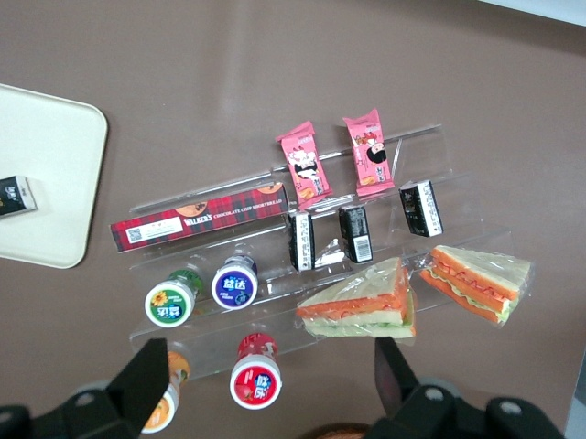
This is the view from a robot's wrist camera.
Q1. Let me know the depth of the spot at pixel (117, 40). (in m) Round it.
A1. About 0.55m.

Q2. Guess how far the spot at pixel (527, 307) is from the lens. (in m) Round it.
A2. Roughly 0.64m from the viewpoint.

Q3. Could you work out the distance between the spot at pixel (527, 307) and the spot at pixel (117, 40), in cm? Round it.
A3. 84cm

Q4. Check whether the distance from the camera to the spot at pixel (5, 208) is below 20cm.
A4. no

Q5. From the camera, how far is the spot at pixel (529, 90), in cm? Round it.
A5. I'd estimate 61cm.

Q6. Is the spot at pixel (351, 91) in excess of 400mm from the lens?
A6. yes

